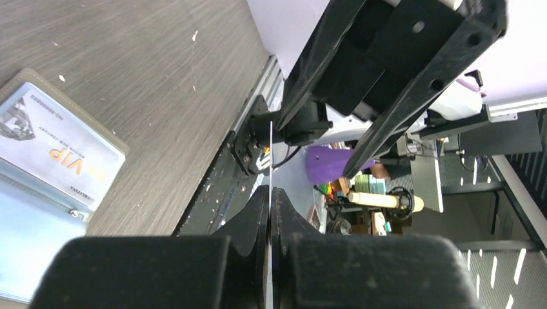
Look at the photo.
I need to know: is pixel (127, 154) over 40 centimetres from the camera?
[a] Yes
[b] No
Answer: b
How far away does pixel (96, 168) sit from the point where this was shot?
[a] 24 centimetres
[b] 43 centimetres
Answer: a
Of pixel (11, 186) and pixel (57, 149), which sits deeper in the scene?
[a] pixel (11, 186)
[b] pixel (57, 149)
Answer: b
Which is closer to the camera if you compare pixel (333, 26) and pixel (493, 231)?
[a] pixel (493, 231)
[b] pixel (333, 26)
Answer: b
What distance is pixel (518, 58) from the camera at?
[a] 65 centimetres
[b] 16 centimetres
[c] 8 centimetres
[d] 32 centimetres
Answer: a
